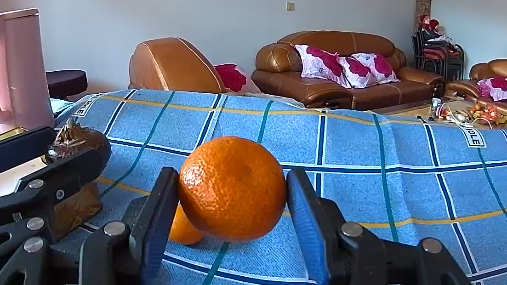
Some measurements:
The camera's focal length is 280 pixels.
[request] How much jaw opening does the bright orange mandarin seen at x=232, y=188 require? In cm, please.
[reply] approx. 4.3 cm
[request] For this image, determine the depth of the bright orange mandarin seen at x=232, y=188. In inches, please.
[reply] approx. 4.0 in
